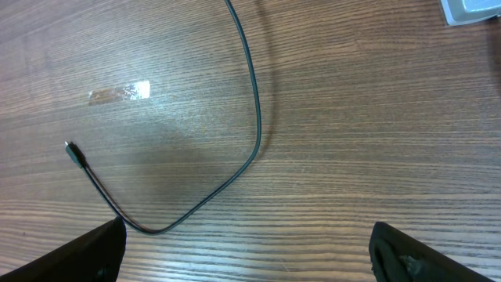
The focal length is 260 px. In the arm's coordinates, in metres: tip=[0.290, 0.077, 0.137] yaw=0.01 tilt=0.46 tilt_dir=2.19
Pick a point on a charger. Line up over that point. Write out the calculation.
Charger: at (257, 117)
Going straight down, the gripper lands at: (292, 169)
Offset right in the image ≈ -0.034 m
Offset up in the image ≈ 0.048 m
Image right, in the arm's axes = (cos(yaw), sin(yaw)) = (cos(0.01), sin(0.01)) = (1.000, 0.010)
Image up, in the arm's axes = (-sin(yaw), cos(yaw)) = (-0.010, 1.000)
Move = offset right · image right + offset up · image up = -0.034 · (1.000, 0.010) + 0.048 · (-0.010, 1.000) = (-0.034, 0.048) m
New position = tip + move = (0.290, 0.077) + (-0.034, 0.048) = (0.256, 0.125) m
Distance to move = √((-0.034)² + 0.048²) = 0.059 m
Lined up to begin with (within 0.02 m)? 0.059 ≥ 0.02, so no
